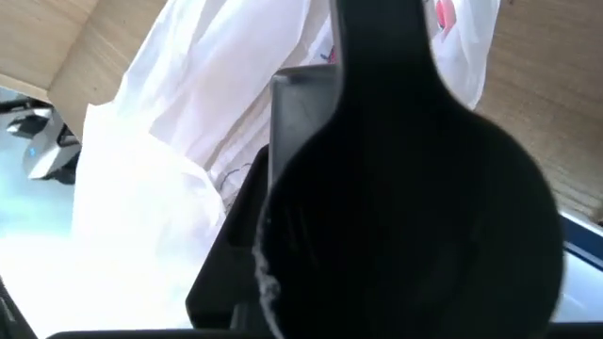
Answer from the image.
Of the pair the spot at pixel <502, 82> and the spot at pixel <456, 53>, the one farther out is the spot at pixel <502, 82>.
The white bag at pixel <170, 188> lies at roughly 8.0 inches from the camera.
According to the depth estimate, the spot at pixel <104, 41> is 17.6 inches from the camera.
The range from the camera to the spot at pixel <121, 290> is 7.4 inches.
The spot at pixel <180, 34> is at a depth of 9.4 inches.
